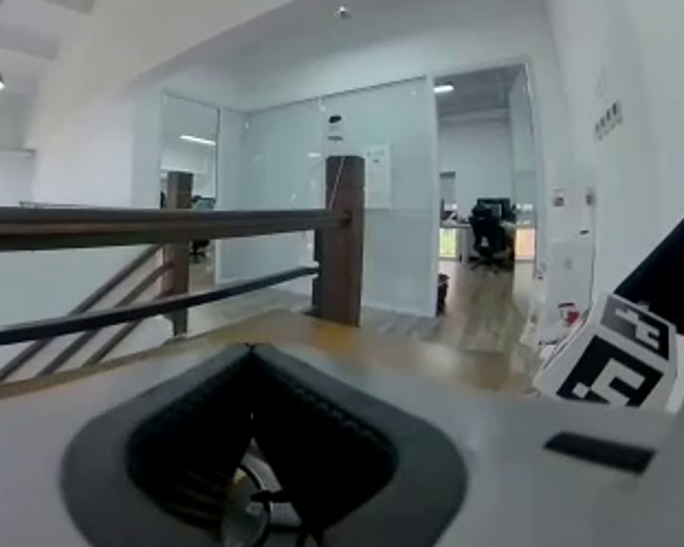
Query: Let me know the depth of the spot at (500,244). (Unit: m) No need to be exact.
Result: 5.9
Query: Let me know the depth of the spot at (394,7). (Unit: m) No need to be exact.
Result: 2.8
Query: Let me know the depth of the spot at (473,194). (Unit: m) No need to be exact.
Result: 5.8
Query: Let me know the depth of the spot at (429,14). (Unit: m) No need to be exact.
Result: 2.8
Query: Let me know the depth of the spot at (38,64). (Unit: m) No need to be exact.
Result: 2.9
